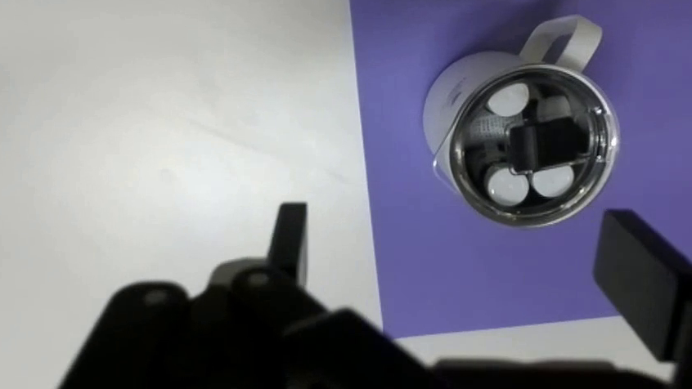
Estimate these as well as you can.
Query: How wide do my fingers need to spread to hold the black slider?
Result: From the image, the width of the black slider is estimated at 23 millimetres.
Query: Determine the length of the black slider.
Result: Measured along its longest side, the black slider is about 40 millimetres.
